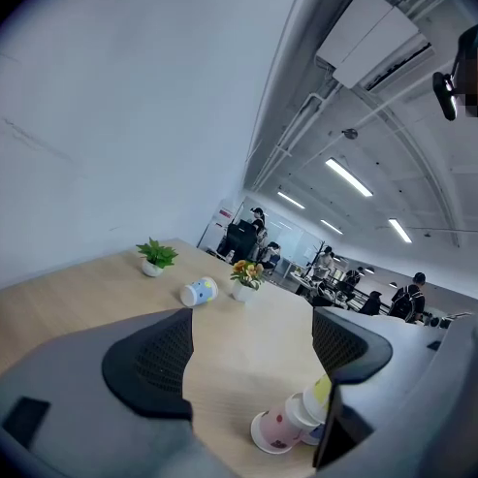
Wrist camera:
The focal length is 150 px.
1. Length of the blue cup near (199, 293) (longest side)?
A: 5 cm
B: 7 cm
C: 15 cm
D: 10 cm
D
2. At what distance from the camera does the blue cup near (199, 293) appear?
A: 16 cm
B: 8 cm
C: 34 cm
C
